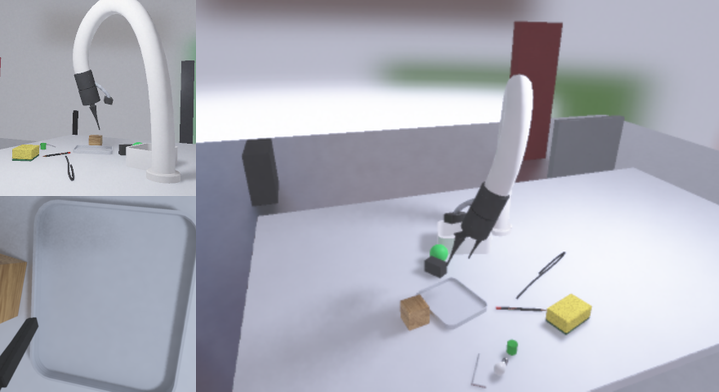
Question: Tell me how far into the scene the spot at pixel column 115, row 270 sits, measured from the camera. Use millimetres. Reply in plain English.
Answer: 203 millimeters from the camera.

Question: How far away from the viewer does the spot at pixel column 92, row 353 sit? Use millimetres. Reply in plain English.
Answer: Estimated at 224 millimeters.

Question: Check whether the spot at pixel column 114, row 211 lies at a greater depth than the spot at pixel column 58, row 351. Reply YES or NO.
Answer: NO.

